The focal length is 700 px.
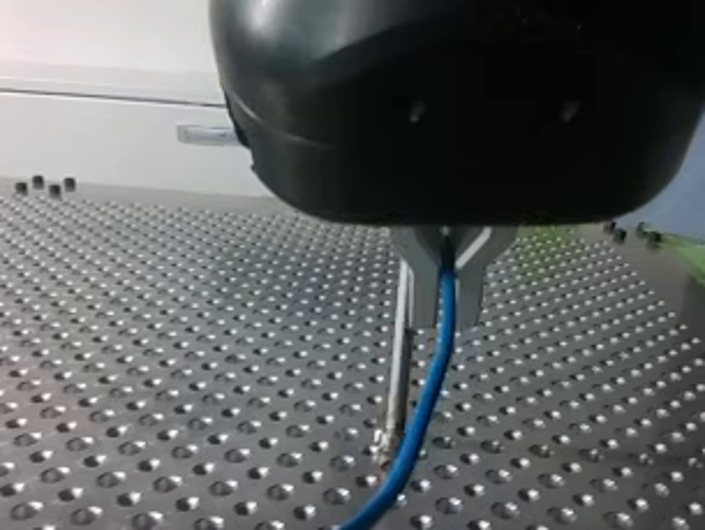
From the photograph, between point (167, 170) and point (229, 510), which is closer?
point (229, 510)

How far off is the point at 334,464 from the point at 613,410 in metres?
0.139

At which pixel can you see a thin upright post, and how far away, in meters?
(398, 362), 0.270 meters

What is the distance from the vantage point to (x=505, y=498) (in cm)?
25.1

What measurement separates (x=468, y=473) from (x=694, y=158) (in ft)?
2.403

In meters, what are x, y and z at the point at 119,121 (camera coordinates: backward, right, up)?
(-1.112, -0.358, 0.220)

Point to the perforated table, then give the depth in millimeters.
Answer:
(123, 371), 329 millimeters

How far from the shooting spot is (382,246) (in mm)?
542

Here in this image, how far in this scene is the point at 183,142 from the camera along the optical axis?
1.113 meters

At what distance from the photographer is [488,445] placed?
0.287 meters

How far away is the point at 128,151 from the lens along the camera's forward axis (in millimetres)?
1124

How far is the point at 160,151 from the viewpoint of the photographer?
3.673 ft

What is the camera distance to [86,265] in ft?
1.529

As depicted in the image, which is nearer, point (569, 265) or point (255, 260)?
point (255, 260)

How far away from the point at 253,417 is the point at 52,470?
7.7 centimetres

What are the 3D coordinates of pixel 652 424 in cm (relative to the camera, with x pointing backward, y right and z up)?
(-30.6, 13.4, -7.1)

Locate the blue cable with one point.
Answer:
(428, 401)

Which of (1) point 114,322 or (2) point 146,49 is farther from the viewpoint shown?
(2) point 146,49

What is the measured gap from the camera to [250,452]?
27.2cm

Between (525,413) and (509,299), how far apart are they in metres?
0.146
